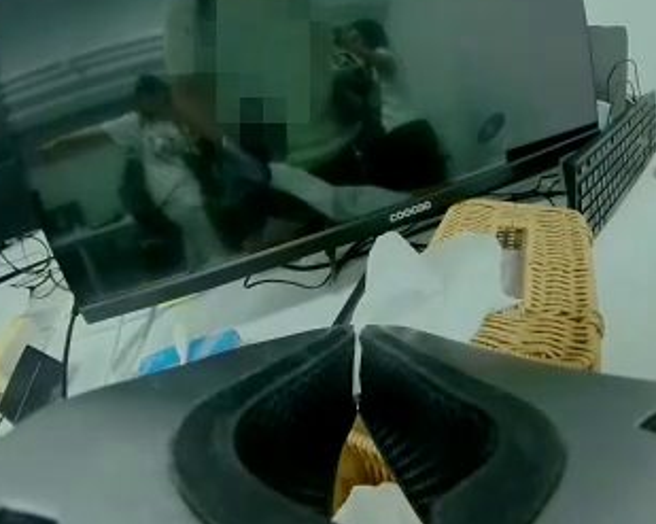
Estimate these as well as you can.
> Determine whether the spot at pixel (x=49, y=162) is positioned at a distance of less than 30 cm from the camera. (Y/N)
Y
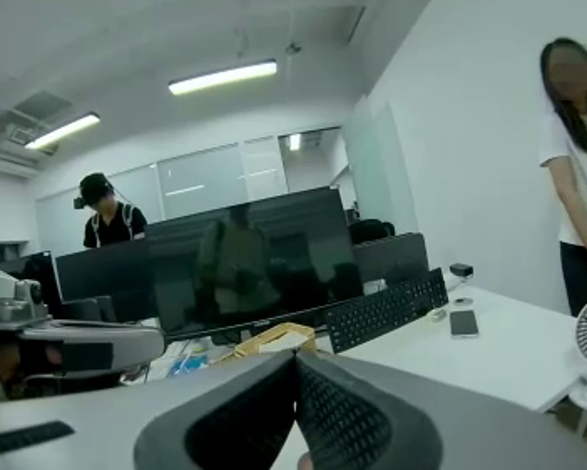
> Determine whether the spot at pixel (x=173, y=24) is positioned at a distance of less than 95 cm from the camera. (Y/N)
N
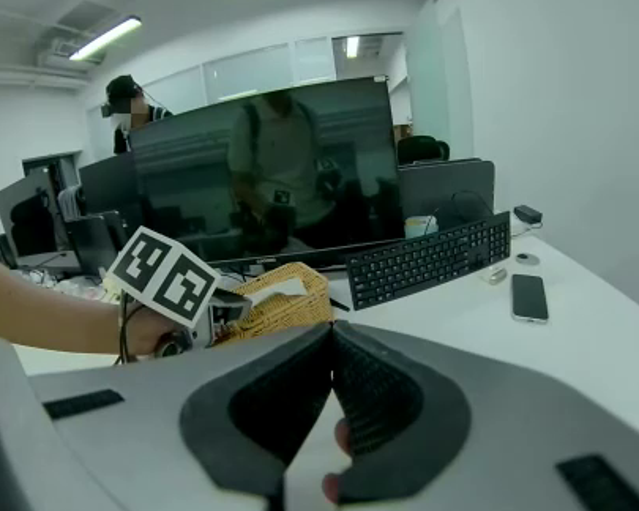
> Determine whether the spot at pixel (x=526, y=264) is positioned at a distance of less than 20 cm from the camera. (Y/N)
N
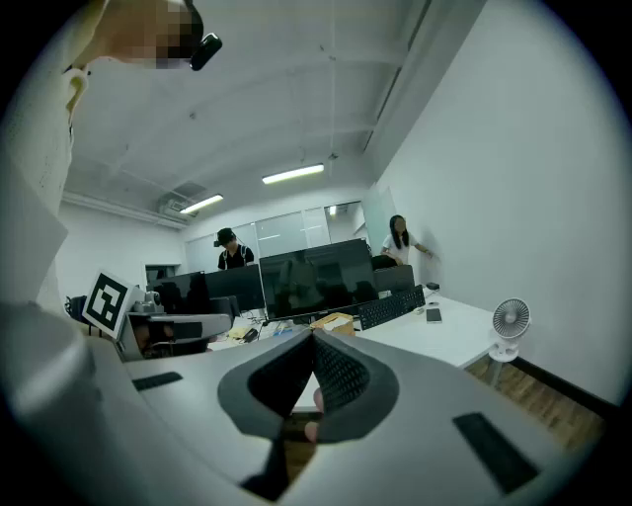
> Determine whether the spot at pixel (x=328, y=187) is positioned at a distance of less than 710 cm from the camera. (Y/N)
Y
